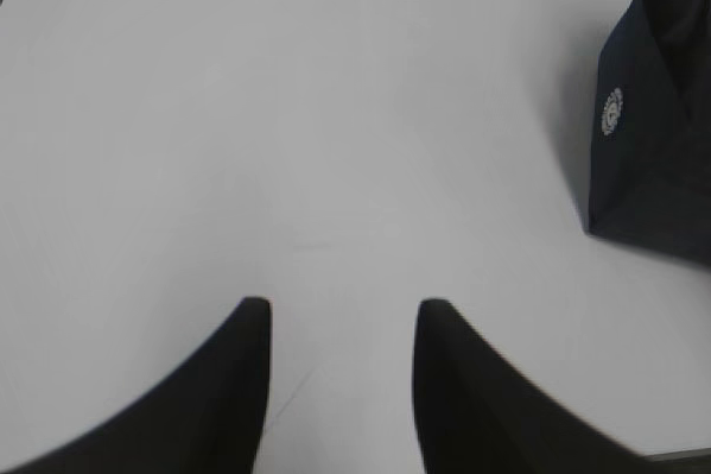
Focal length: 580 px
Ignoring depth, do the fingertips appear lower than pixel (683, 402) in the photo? no
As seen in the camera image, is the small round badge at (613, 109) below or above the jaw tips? above
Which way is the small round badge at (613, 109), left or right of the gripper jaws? right
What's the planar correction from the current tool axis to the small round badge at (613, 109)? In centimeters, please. 19.6 to the right, 3.5 down
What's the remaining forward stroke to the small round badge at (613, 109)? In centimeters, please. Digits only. 30.9
